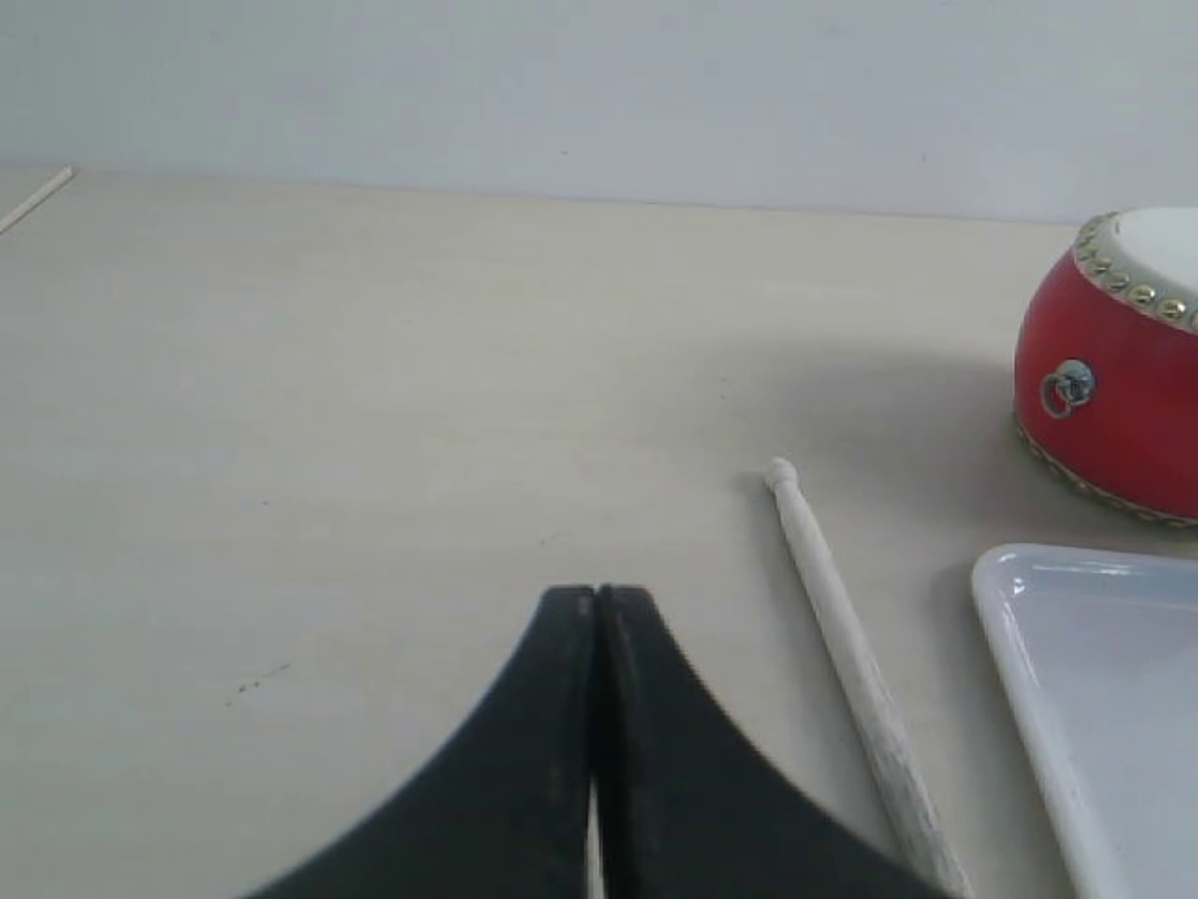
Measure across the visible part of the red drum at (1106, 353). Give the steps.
Real size ≈ 13.0 cm
Edges: (1106, 216), (1106, 499)
Size in the image = 499 - 216 = 283 px
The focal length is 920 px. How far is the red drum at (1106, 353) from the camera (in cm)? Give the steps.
Distance = focal length * real size / size in the image = 920 * 13.0 / 283 = 42.3 cm
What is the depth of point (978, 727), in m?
0.32
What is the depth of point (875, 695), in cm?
32.6
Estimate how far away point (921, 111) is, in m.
0.66
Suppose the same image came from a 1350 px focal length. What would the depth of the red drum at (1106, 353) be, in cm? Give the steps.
Distance = focal length * real size / size in the image = 1350 * 13.0 / 283 = 62.0 cm
